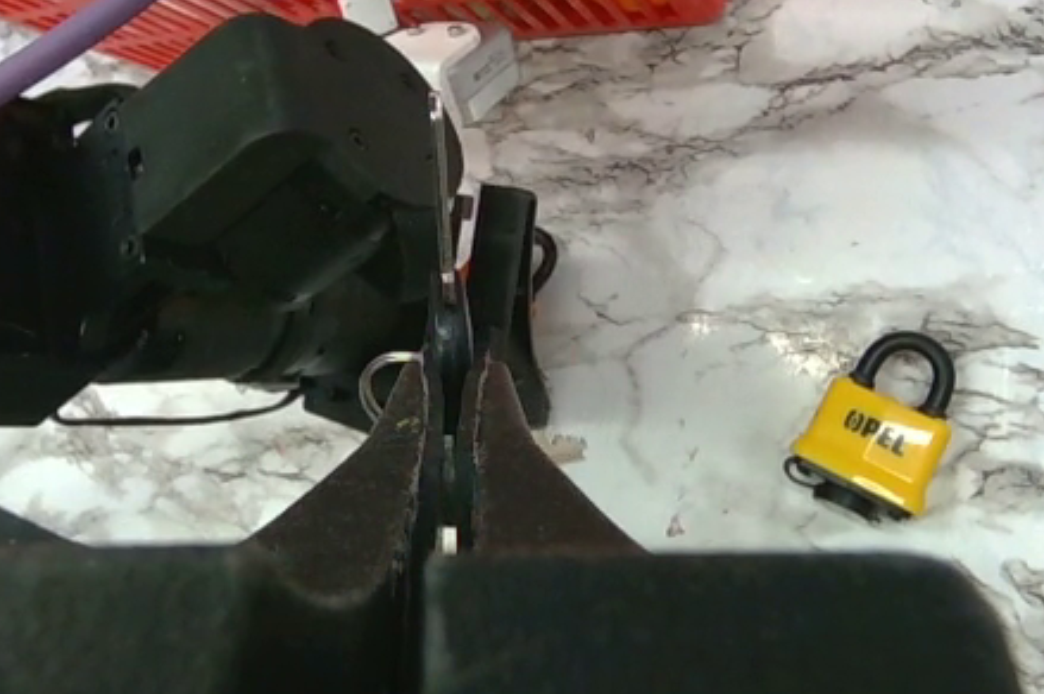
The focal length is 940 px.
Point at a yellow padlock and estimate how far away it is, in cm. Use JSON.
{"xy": [866, 455], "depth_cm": 32.9}
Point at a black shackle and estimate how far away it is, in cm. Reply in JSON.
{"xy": [914, 343], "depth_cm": 34.5}
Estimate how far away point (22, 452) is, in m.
0.600
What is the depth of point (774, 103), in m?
0.407
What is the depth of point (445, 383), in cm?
13.4
